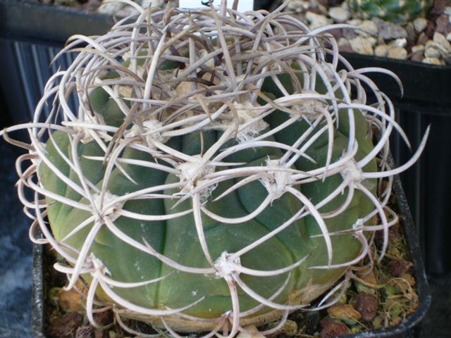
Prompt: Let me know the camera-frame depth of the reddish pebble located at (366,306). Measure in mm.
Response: Approx. 244mm

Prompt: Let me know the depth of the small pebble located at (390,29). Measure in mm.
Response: Approx. 353mm

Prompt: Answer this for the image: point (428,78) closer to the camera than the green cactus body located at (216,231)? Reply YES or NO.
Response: NO

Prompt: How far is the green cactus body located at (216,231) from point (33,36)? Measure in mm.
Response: Approx. 173mm

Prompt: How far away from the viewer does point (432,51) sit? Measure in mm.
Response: Approx. 337mm

